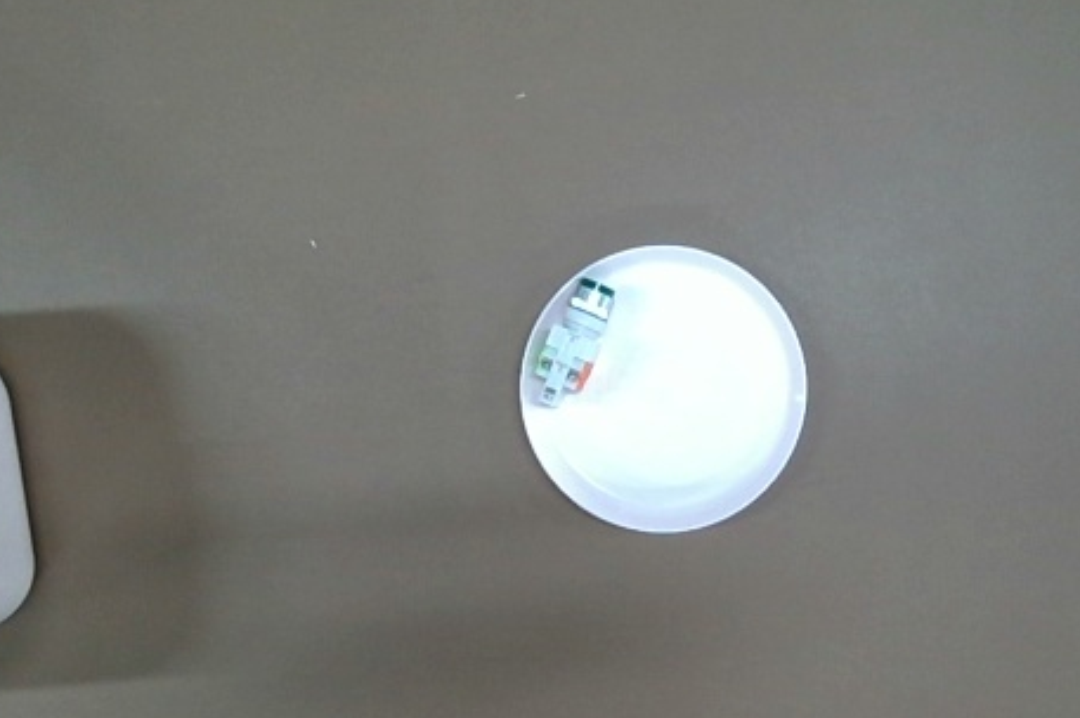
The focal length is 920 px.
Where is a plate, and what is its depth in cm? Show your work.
Location: (679, 433)
Endpoints: (662, 246), (662, 532)
Span in the image = 532 − 246 = 286 px
Physical span ≈ 18.5 cm
Depth = focal length × physical span ÷ span in the image = 920 × 18.5 ÷ 286 = 59.5 cm
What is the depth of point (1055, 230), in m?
0.587
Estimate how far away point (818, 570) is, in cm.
61.4
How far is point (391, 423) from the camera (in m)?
0.614
